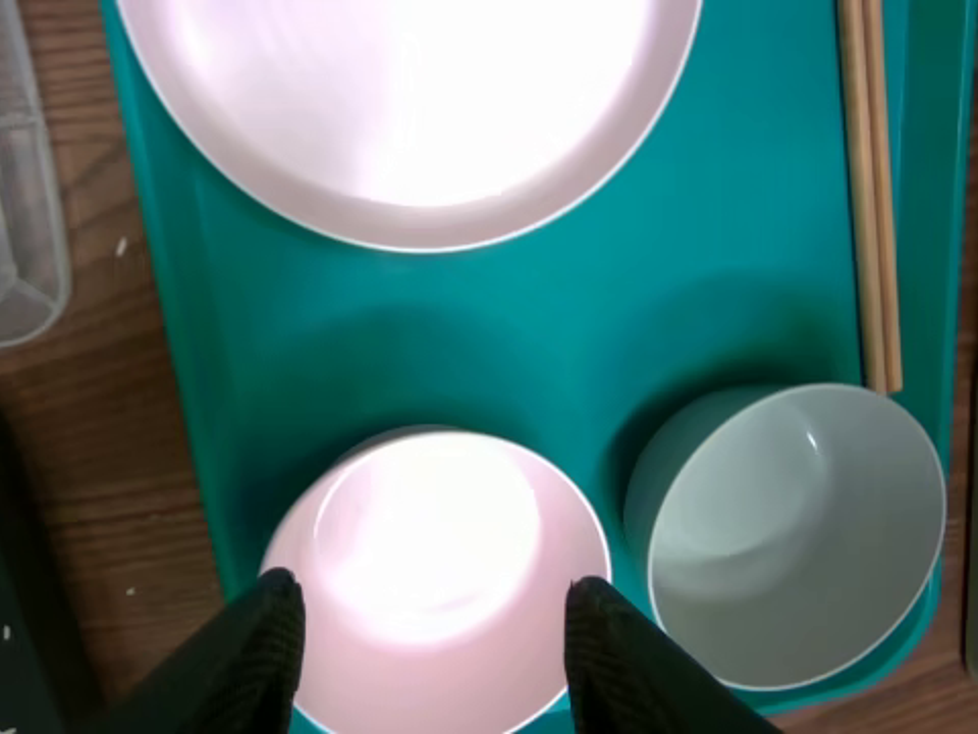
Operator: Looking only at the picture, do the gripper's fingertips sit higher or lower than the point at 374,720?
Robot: Higher
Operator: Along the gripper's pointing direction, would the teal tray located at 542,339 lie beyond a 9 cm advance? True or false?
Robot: True
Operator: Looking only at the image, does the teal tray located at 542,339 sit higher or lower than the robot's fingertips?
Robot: Higher
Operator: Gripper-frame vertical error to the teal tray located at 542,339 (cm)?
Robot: 3.1 cm down
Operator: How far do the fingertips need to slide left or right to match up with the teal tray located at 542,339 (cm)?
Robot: 4.1 cm right
